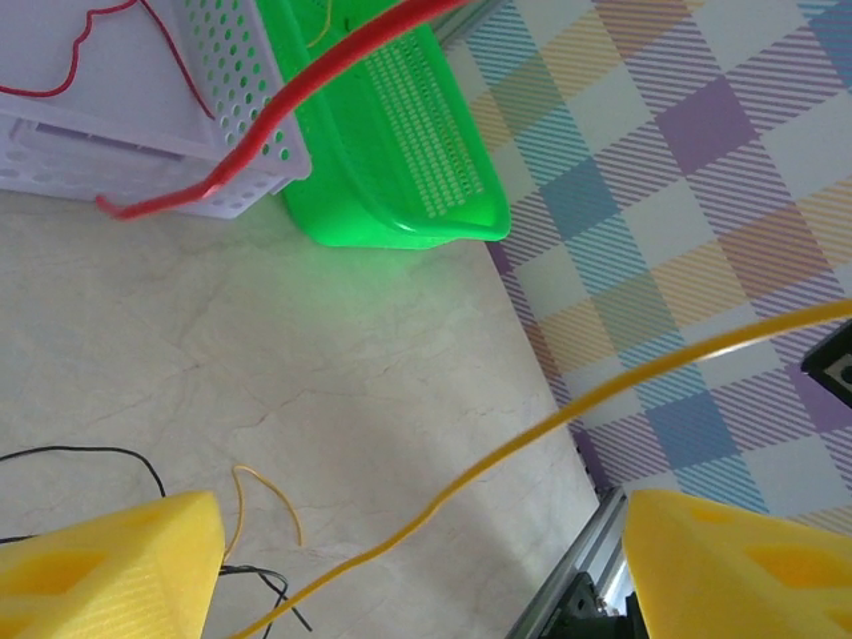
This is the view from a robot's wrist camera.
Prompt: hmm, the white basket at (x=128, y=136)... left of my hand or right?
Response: Left.

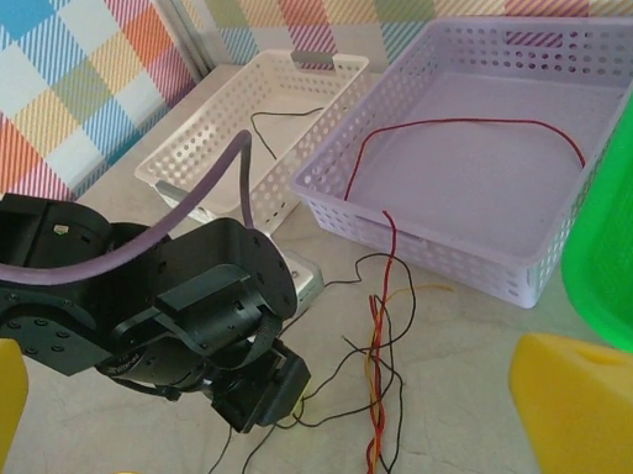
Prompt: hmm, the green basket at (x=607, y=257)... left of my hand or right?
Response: Right.

